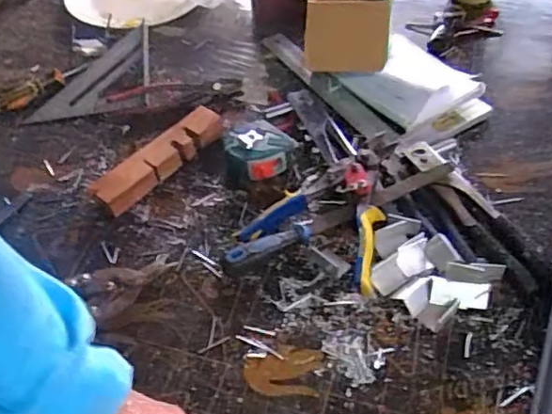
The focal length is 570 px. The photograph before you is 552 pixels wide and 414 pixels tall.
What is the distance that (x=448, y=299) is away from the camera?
0.60 m

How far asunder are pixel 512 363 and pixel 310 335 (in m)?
0.20

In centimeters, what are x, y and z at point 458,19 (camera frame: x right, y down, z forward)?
(30.7, -31.5, 95.2)

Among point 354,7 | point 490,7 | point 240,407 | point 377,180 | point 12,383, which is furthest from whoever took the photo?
point 490,7

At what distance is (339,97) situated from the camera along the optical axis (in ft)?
2.79

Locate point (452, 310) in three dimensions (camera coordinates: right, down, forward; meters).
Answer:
(0.188, 0.109, 0.601)

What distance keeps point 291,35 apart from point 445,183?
39.5 centimetres

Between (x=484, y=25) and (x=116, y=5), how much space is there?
65.6 centimetres

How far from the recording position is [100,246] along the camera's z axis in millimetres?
702

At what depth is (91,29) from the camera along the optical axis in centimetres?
97.4

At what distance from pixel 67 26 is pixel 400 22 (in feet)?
1.92

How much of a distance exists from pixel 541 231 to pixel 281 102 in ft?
1.28

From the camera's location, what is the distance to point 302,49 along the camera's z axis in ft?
3.06

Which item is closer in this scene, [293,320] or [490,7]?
[293,320]

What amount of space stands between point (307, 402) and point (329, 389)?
1.01 inches

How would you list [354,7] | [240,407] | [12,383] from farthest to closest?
1. [354,7]
2. [240,407]
3. [12,383]

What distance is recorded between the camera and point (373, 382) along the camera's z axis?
56.3cm

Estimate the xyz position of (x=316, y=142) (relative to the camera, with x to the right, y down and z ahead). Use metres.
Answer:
(0.055, -0.086, 0.765)

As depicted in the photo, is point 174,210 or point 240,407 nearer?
point 240,407

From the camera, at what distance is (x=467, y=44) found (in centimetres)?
92.3

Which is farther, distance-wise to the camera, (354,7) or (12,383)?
(354,7)

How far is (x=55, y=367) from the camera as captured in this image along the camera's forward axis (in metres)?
0.42

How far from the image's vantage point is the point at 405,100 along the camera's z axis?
793 mm
